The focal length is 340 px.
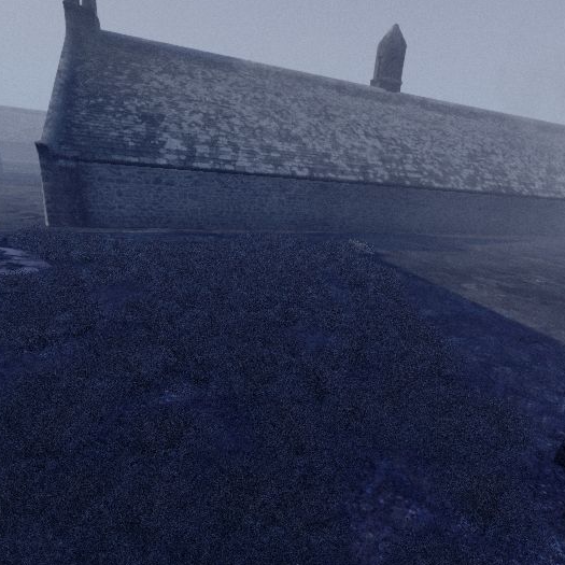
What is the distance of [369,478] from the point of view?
3922 mm

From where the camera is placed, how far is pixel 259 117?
749 inches

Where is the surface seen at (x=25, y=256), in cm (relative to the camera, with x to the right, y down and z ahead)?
(-762, -77, 1058)

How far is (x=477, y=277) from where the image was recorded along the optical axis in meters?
12.7

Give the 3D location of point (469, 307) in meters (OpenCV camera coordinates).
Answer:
(5.33, 0.70, 9.55)

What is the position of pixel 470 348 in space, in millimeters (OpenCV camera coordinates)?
(4033, 1403, 7179)

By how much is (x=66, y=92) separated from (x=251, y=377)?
57.0ft

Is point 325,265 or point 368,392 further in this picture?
point 325,265

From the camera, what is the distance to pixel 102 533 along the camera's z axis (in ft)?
9.22

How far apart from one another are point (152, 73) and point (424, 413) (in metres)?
20.4

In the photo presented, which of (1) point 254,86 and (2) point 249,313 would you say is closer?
(2) point 249,313

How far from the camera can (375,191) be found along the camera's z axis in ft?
64.5

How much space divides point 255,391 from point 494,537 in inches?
118

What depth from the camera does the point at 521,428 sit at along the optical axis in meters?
4.46

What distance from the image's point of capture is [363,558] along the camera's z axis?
3.10 m

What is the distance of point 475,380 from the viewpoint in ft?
19.7

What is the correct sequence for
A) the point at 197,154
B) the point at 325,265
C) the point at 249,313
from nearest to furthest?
1. the point at 249,313
2. the point at 325,265
3. the point at 197,154

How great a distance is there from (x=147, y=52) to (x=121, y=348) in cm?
1938

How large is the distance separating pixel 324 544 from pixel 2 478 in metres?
3.02

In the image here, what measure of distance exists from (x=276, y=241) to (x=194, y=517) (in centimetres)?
1138

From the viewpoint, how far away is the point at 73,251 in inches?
415

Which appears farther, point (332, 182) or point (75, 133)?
point (332, 182)

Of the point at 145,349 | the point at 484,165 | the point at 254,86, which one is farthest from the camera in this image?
the point at 484,165
